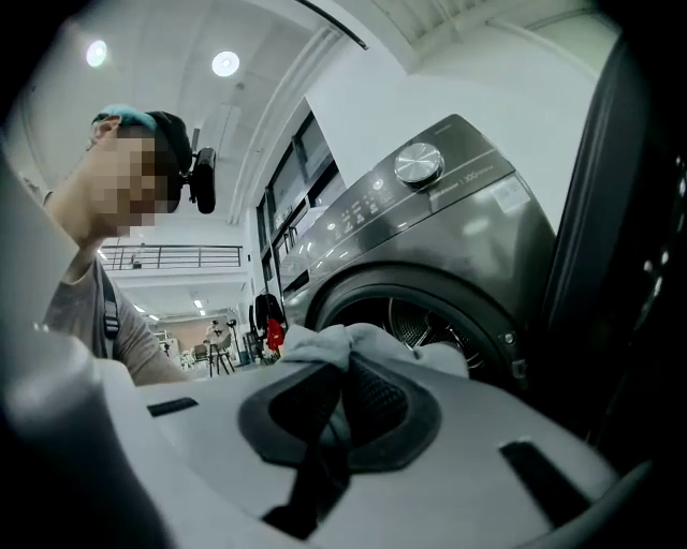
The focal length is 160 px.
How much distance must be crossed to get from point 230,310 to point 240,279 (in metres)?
1.384

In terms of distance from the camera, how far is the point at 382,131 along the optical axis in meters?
1.120

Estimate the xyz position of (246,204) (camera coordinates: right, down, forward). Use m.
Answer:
(-3.104, -2.115, 4.528)

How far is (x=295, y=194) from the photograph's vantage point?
2963 mm

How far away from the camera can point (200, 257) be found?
3824mm

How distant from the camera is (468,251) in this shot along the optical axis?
0.504 ft

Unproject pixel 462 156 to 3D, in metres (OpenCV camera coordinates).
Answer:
(0.146, -0.141, 0.148)

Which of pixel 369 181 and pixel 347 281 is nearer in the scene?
pixel 369 181

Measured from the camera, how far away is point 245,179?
147.83 inches

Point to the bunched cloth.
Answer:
(344, 344)

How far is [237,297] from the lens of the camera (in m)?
5.045

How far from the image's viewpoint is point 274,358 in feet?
8.806

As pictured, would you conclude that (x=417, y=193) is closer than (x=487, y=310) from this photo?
No

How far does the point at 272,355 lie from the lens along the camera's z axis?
8.717 ft

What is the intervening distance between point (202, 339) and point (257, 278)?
2.950m

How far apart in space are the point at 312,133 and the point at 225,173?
2814 millimetres

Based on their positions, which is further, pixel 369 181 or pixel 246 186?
pixel 246 186

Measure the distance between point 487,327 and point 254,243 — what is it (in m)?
4.984
